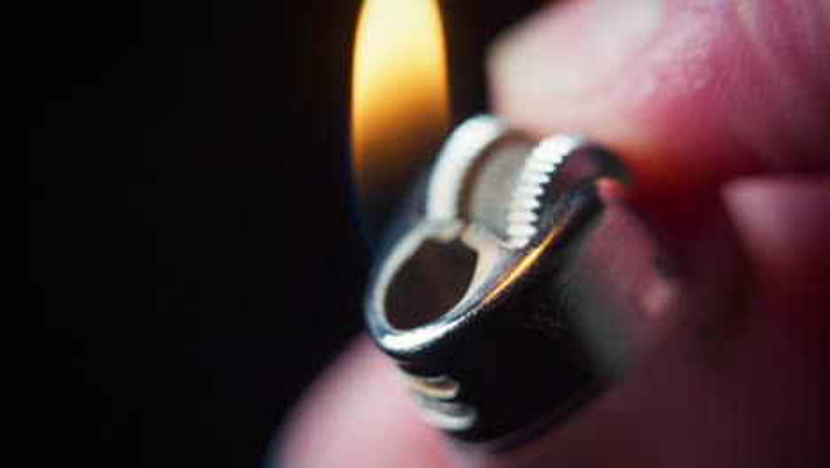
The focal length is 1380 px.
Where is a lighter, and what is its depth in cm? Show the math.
Position in the image: (515, 282)
Edges: (458, 438), (571, 137)
Size in pixels = sqrt((571 - 458)^2 + (438 - 137)^2) = 322 px
Physical size: about 2.0 cm
Distance = focal length * physical size / size in pixels = 1380 * 2.0 / 322 = 8.6 cm
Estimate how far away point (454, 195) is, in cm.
9.0
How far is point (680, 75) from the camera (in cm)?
9.3
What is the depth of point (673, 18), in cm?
9.1
